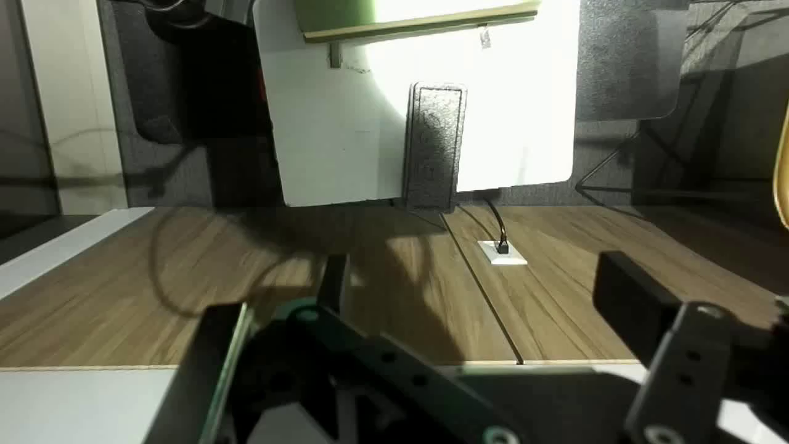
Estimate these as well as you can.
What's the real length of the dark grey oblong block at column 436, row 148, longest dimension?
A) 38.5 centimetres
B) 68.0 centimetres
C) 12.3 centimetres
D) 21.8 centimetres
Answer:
C
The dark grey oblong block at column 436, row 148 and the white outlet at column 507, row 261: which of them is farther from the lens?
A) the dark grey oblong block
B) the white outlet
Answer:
B
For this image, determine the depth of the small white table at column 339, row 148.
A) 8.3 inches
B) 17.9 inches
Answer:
B
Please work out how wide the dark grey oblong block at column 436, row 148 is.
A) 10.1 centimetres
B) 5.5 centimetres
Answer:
B
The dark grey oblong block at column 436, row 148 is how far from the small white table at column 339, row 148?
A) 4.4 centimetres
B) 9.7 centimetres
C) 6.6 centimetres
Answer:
B
